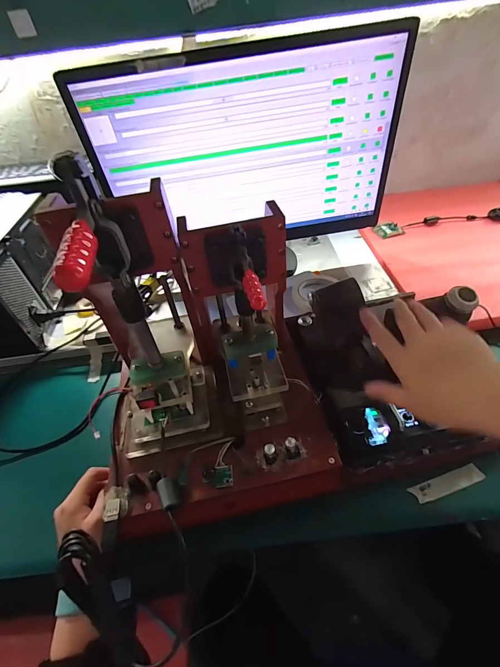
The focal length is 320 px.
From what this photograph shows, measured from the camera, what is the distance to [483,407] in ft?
0.833

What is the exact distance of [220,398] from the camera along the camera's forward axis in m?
0.414

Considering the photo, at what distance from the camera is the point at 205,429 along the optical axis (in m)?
0.379

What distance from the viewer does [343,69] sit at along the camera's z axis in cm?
46.2

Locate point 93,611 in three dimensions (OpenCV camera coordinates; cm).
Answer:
(-13.5, 24.0, 27.6)

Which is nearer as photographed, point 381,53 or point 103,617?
point 103,617

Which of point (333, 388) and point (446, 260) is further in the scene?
point (446, 260)

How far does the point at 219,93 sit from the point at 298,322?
35.4 centimetres

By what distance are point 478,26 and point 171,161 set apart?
663 mm

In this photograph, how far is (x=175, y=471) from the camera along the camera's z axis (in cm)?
34.7

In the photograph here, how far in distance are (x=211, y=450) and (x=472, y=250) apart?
0.637 metres

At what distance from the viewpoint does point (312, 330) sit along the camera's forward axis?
49.9 centimetres

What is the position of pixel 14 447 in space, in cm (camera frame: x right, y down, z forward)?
(-34.3, 16.6, 46.6)

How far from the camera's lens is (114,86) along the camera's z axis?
1.445ft

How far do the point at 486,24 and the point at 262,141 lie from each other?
21.19 inches

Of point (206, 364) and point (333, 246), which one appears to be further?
point (333, 246)

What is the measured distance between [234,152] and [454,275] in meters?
0.455

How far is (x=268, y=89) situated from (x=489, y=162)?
663mm

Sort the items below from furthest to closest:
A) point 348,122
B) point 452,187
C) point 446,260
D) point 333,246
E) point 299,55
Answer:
point 452,187 > point 333,246 > point 446,260 > point 348,122 > point 299,55

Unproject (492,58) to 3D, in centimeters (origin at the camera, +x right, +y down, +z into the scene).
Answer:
(50.5, -57.4, 66.7)

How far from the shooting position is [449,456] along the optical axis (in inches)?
15.69

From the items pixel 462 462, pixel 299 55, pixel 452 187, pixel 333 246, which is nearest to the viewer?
pixel 462 462

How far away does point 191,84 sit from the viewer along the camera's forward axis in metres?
0.451
